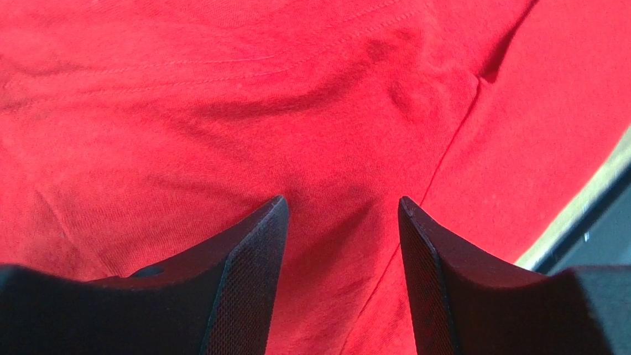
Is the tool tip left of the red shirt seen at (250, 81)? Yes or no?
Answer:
no
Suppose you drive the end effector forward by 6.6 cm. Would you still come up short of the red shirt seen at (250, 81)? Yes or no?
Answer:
no
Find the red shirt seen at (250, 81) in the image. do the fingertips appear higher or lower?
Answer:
lower
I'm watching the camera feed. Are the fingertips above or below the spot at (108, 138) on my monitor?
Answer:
below
